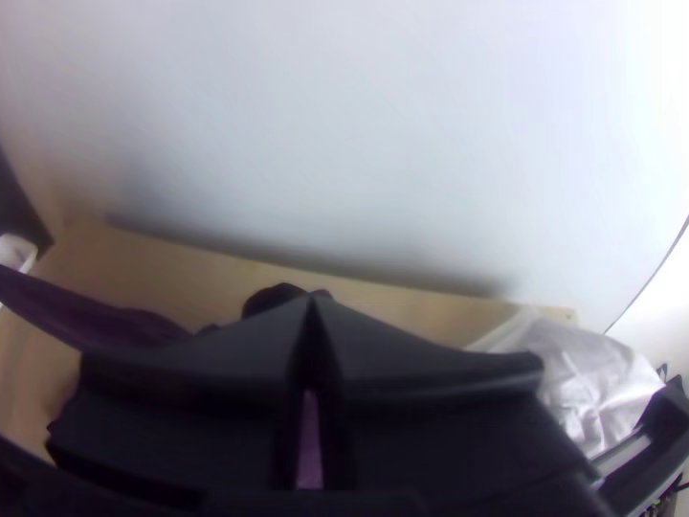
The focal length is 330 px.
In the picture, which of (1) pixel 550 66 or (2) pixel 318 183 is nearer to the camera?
(1) pixel 550 66

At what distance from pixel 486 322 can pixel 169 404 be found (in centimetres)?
52.5

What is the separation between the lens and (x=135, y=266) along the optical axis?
0.580 meters

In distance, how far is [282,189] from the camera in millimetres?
597

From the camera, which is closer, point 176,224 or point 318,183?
point 318,183

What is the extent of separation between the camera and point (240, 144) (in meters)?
0.541

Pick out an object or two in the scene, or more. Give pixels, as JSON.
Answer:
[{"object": "t-shirt", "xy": [94, 320]}]

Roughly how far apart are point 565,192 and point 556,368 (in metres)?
0.305

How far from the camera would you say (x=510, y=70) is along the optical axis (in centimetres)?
35.2

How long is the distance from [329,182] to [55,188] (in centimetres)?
109.2

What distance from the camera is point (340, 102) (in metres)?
0.449

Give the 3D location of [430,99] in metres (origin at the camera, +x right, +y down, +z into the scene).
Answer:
(0.126, -0.221, 0.415)

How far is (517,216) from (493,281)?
17.6 centimetres

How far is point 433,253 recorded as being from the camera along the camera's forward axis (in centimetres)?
63.0

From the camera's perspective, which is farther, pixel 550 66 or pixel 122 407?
pixel 550 66

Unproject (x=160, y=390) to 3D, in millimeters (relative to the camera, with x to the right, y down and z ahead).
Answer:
(-24, 18, 36)

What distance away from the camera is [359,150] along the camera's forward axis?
50.5 centimetres

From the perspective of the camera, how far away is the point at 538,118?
1.276ft
